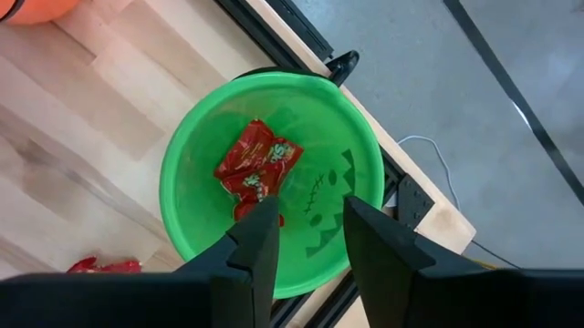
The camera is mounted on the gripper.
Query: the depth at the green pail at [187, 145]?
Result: Approximately 20 centimetres.
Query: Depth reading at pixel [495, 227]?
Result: 157 centimetres.
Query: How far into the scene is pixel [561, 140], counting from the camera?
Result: The camera is 165 centimetres from pixel [561, 140].
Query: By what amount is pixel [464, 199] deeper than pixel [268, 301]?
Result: That's about 141 centimetres.
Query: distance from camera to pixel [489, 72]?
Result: Around 147 centimetres.
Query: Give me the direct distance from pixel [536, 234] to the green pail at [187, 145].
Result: That's roughly 210 centimetres.
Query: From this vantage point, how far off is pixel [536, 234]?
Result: About 166 centimetres.
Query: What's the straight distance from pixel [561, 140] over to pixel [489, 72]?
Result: It comes to 64 centimetres.
